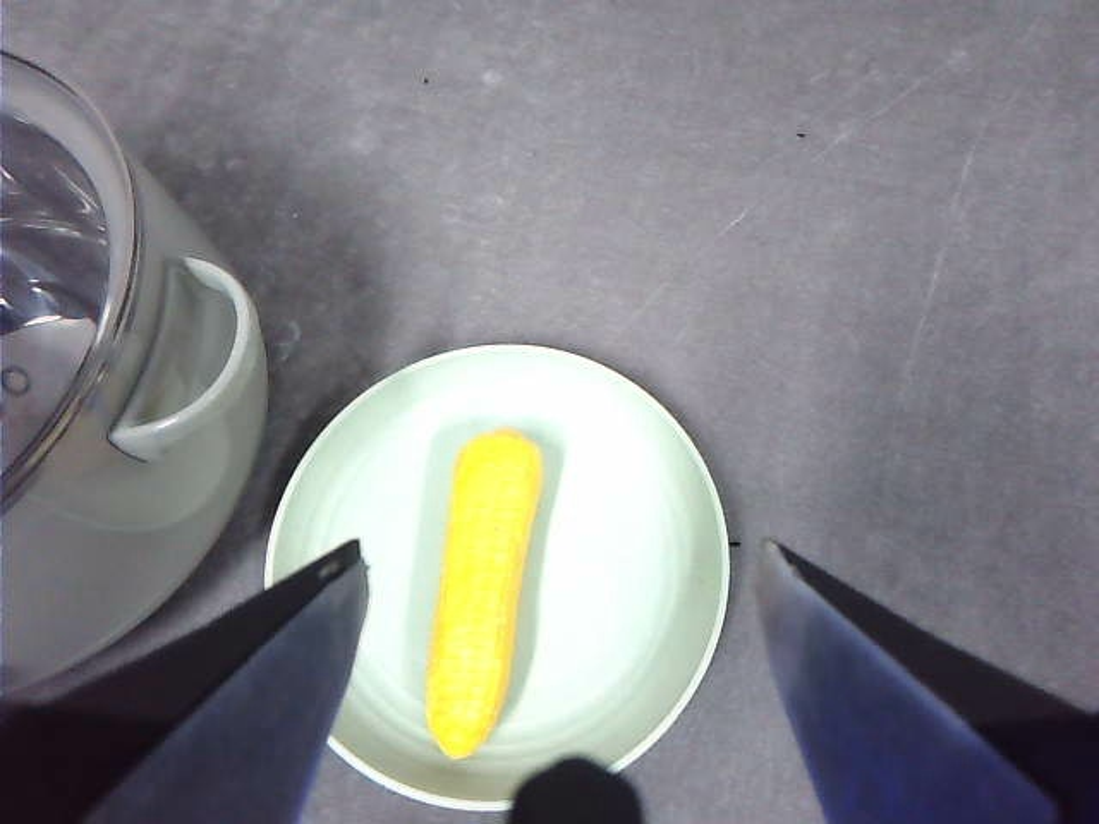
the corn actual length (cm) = 13.6
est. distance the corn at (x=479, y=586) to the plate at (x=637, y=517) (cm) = 8.5
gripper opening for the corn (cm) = 3.5
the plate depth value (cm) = 36.3
